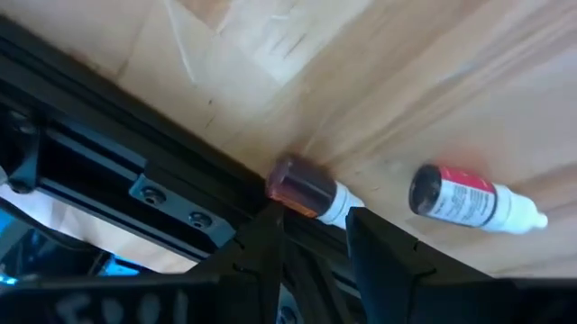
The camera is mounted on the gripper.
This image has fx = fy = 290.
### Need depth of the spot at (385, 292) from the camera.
about 7.2 centimeters

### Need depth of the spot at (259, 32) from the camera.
about 9.0 centimeters

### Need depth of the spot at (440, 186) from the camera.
about 10.5 centimeters

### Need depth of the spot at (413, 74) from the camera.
about 9.1 centimeters

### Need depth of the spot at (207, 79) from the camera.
about 10.6 centimeters

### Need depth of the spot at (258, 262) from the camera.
about 6.4 centimeters

